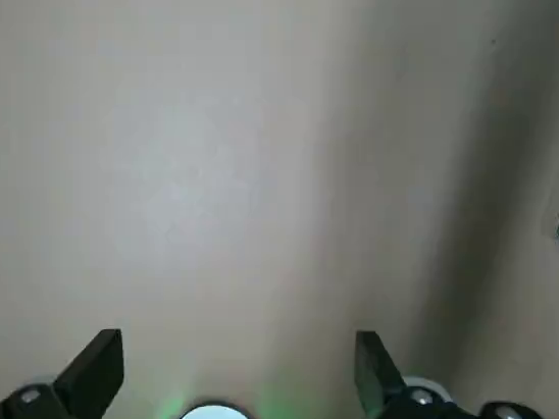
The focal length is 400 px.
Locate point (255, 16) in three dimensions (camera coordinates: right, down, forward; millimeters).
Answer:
(-31, -253, 514)

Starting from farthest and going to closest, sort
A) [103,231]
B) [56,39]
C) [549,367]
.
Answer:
[549,367] → [103,231] → [56,39]

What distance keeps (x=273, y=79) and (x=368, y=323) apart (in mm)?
404

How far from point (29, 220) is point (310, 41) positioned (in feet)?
1.616

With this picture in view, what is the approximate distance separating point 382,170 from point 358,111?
91 millimetres

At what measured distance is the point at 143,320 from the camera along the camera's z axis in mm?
636

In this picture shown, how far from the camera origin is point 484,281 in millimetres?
622

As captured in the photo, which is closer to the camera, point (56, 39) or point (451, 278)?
point (56, 39)

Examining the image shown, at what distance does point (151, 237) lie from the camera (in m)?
0.597

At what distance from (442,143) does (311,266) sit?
0.259m

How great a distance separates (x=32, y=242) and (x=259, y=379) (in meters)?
0.430

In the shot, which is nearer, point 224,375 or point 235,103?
point 235,103

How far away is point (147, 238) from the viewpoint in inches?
23.52

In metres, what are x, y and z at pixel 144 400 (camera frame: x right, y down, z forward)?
(-0.236, 0.334, 0.679)

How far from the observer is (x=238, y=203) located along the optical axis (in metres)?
0.583

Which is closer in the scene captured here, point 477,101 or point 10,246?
point 477,101

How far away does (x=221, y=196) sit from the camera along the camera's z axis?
580 mm

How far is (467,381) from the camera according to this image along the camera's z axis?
2.204 feet

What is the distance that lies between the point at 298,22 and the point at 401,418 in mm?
518

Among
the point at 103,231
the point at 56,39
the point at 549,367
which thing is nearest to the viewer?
the point at 56,39

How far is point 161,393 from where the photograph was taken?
0.675 meters

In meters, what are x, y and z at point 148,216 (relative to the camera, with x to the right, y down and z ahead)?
(-0.197, 0.011, 0.588)

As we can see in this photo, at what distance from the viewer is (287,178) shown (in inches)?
22.59
